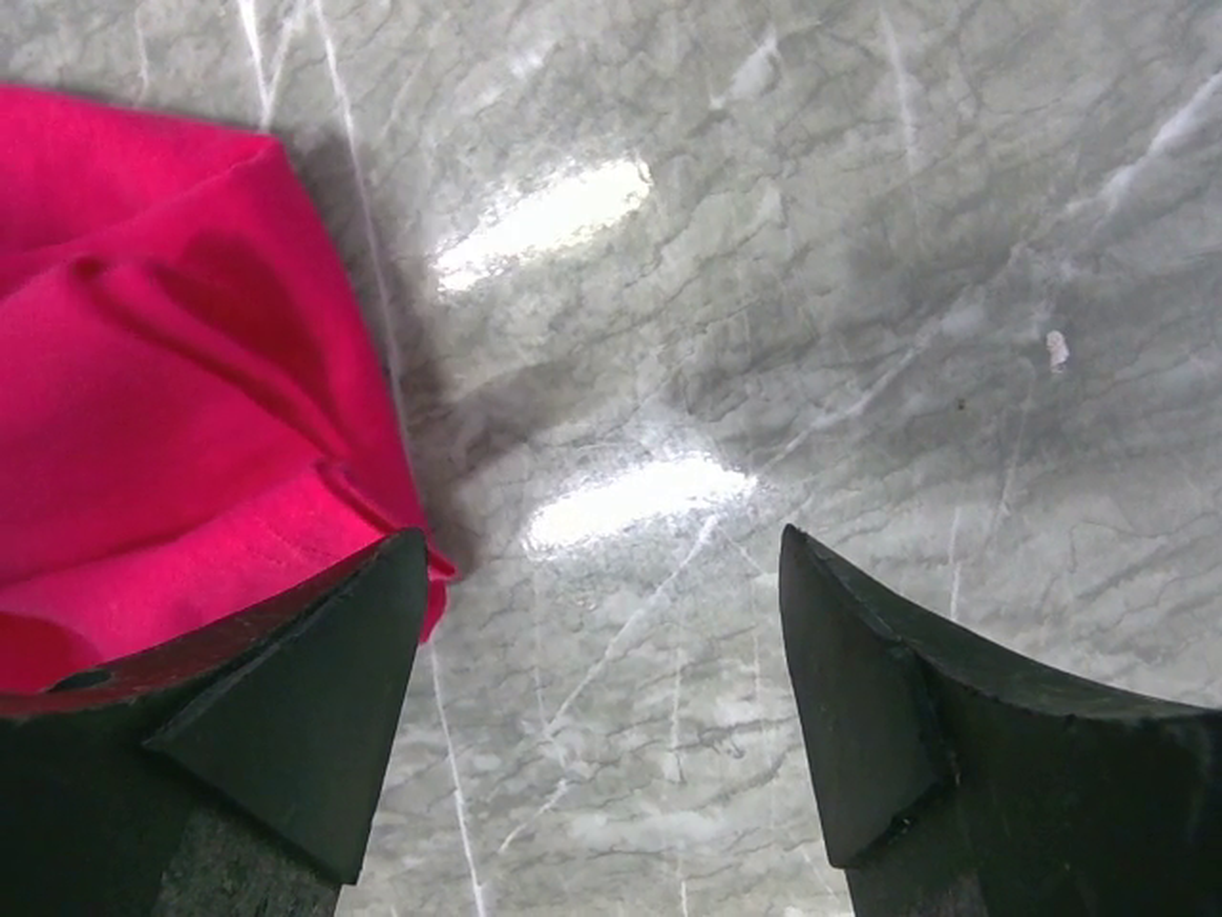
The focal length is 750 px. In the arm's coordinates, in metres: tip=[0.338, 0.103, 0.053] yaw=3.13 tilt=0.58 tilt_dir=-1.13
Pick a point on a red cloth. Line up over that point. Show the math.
Red cloth: at (201, 449)
Where the gripper would land: (653, 472)
Error right in the picture ≈ -0.094 m
Error up in the picture ≈ 0.012 m
Picture right, in the arm's axes = (cos(yaw), sin(yaw)) = (cos(3.13), sin(3.13)) = (-1.000, 0.012)
Picture up, in the arm's axes = (-sin(yaw), cos(yaw)) = (-0.012, -1.000)
Move = error right × picture right + error up × picture up = -0.094 × (-1.000, 0.012) + 0.012 × (-0.012, -1.000) = (0.094, -0.013) m
Goal = tip + move = (0.338, 0.103) + (0.094, -0.013) = (0.432, 0.090) m
Length of the move = √(0.094² + (-0.013)²) = 0.095 m
Lined up to begin with (within 0.02 m)? 0.095 ≥ 0.02, so no
